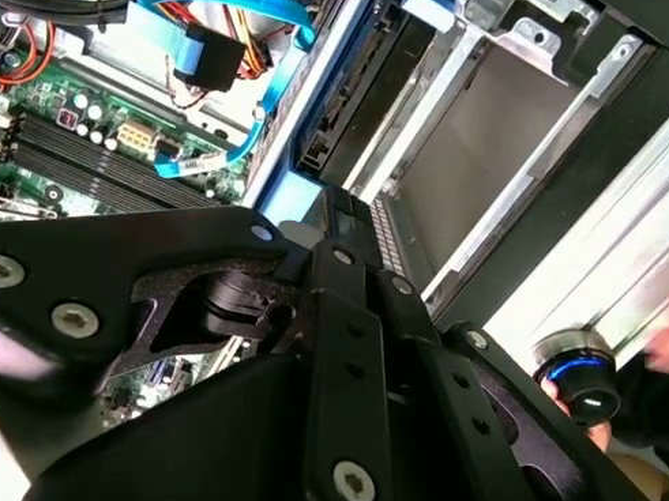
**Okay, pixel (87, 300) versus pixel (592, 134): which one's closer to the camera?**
Pixel (87, 300), by the look of it.

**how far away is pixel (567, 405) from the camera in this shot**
Looks like 16.7 inches.

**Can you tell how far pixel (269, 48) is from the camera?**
It's 12.3 inches away.

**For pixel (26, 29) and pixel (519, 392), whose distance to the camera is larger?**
Pixel (26, 29) lies farther out.

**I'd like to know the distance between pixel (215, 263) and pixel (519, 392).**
approx 2.6 inches

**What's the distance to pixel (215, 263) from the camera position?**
Looks like 4.0 inches.

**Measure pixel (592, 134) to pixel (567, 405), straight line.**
I get 12.1 inches.

